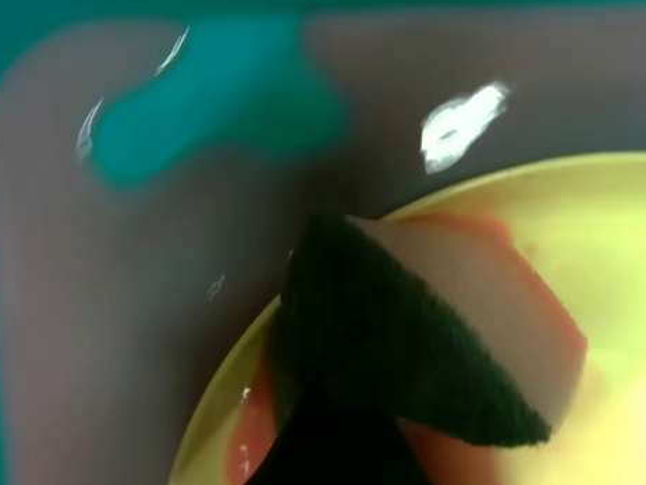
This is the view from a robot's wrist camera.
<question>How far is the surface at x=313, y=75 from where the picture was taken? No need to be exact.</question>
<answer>10 centimeters</answer>
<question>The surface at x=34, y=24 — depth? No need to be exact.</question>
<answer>10 centimeters</answer>
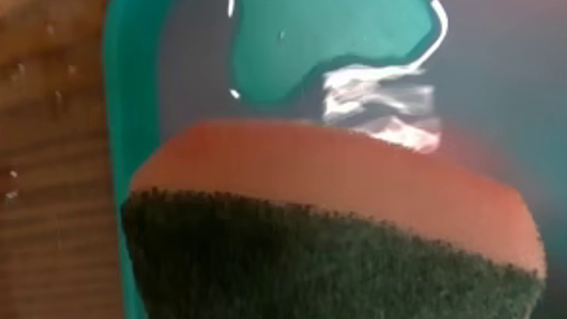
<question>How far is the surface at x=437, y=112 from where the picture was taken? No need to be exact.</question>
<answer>21 centimeters</answer>
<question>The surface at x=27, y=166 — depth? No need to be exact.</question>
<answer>21 centimeters</answer>
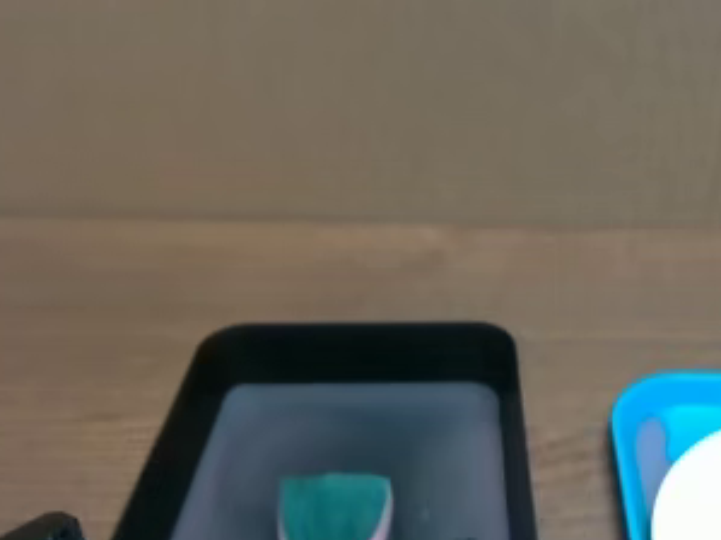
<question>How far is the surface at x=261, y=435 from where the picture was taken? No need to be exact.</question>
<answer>46 centimeters</answer>
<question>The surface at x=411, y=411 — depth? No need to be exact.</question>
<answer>47 centimeters</answer>
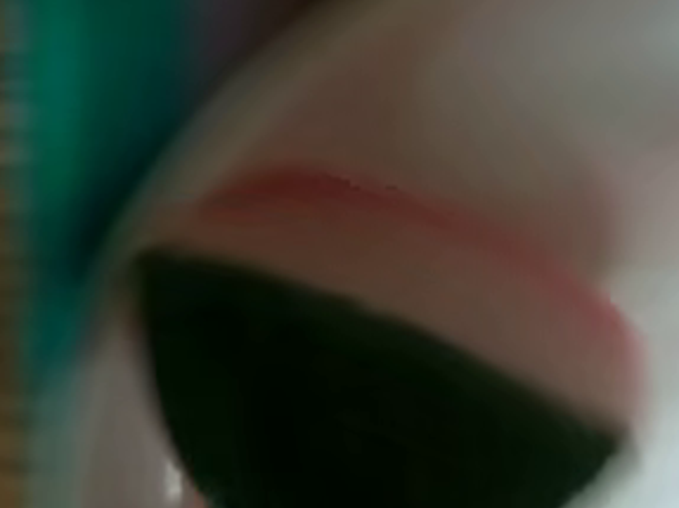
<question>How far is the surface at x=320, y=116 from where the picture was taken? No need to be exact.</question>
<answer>10 centimeters</answer>
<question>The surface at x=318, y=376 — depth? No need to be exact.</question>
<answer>8 centimeters</answer>
